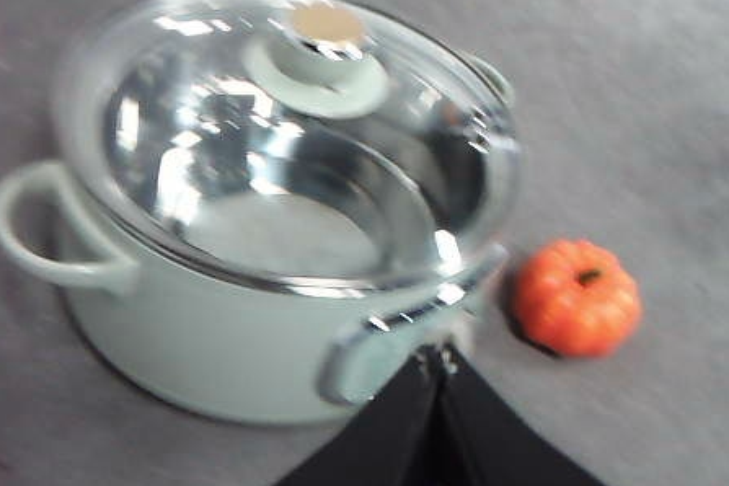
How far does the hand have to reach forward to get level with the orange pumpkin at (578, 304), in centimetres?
About 31.4 centimetres along the axis.
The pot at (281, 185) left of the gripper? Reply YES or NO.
YES.
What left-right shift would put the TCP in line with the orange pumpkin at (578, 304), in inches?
I'd say 3.6 inches right.
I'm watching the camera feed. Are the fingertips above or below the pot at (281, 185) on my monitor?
In the image, the fingertips are below the pot at (281, 185).
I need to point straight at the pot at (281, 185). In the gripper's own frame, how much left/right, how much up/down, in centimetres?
To center the pot at (281, 185) on the tool axis, the gripper moves 11.0 centimetres left and 9.0 centimetres down.
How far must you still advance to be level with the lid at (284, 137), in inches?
Around 14.9 inches to go.
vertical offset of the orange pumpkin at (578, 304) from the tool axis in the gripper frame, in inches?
It's 5.8 inches down.
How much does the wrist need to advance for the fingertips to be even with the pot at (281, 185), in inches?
That'd be 15.2 inches.
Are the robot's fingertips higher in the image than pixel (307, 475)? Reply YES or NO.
YES.
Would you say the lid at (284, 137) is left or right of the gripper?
Left.
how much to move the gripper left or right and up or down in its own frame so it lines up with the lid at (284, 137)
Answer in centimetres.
Move the gripper 10.3 centimetres left and 5.3 centimetres down.
